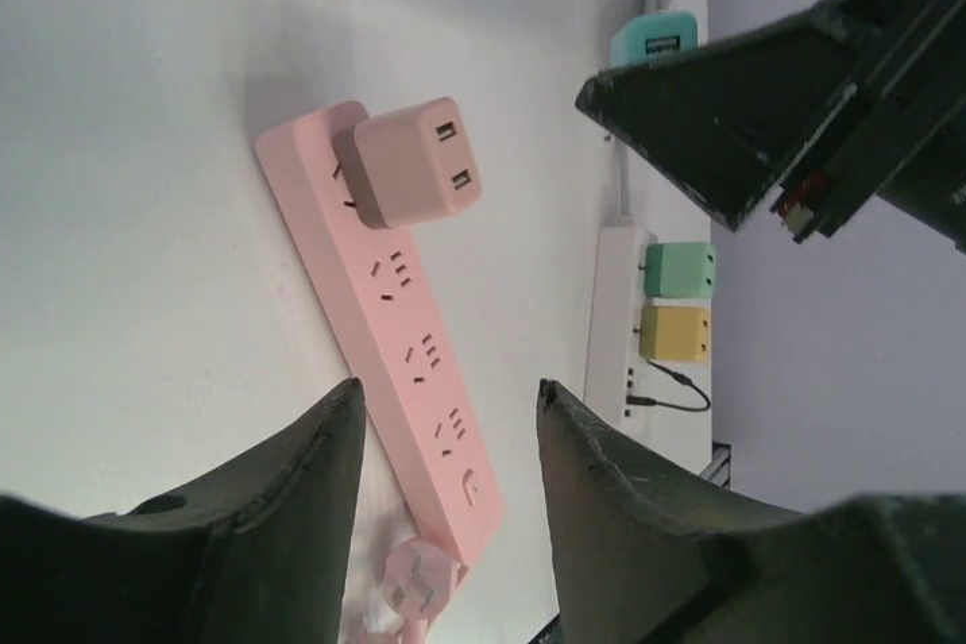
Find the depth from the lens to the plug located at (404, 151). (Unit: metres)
0.210 m
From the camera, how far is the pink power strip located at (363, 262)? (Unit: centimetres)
23.8 cm
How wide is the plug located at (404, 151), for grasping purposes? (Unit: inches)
2.0 in
